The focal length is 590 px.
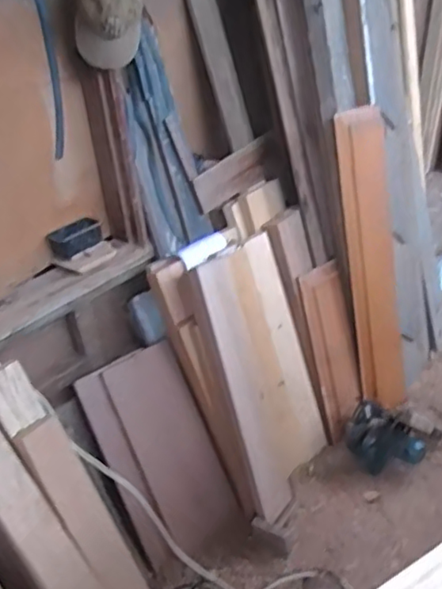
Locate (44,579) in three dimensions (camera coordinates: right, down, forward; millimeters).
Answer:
(-350, 565, 1186)

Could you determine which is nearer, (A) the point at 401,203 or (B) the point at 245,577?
(B) the point at 245,577

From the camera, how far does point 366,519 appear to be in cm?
174.1

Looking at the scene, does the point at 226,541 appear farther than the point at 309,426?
No

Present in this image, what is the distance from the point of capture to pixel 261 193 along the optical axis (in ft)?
6.045

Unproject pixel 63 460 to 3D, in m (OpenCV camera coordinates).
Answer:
(-0.336, 0.354, 1.271)

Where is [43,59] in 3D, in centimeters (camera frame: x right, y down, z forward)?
(-44.6, -59.0, 146.1)

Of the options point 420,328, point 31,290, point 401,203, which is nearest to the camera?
point 31,290

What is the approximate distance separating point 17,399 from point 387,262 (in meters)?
1.226

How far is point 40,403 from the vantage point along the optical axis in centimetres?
127.2

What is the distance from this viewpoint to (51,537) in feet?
3.945

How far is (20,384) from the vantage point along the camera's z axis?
125.5cm

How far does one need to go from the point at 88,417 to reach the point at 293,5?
1.318 metres

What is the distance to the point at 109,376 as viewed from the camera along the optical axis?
1.686 meters

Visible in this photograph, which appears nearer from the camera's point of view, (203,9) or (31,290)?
(31,290)

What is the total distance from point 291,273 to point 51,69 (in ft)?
2.900

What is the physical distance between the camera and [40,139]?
1.524 metres

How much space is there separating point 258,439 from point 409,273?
34.42 inches

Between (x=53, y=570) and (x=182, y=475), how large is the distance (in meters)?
0.559

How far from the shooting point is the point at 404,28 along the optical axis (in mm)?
1905

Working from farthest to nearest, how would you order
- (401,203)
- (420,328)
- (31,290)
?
(420,328)
(401,203)
(31,290)

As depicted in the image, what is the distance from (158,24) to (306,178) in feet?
2.111

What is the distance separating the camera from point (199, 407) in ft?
5.690
